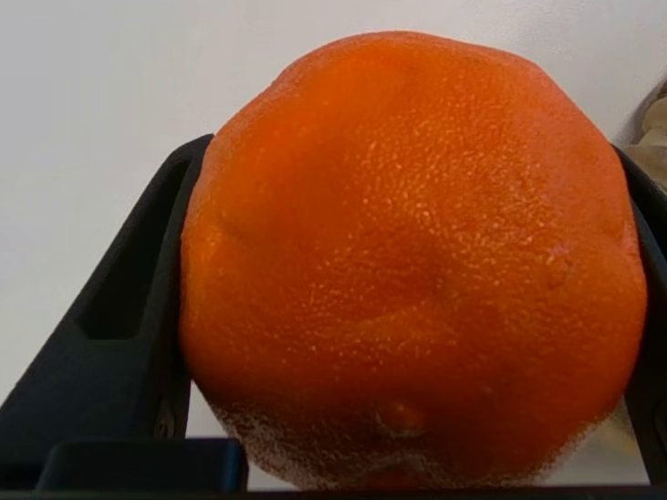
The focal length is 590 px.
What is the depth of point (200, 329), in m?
0.076
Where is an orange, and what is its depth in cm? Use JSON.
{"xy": [413, 286], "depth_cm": 6.7}
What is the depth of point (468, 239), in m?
0.067
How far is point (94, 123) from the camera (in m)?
0.170
